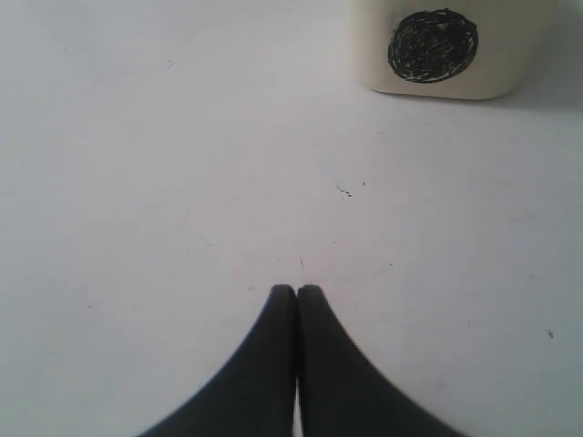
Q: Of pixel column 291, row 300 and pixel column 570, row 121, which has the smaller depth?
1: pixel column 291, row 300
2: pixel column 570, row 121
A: 1
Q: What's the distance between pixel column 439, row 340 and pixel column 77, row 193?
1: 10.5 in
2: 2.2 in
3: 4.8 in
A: 1
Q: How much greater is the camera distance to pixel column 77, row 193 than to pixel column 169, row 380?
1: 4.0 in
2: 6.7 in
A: 1
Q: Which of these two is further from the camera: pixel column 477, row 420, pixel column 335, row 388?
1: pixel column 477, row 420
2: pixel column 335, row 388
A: 1
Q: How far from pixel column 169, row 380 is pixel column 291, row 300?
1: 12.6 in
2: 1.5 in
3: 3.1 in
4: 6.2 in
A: 4
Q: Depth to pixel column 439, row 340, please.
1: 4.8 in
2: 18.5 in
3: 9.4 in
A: 3
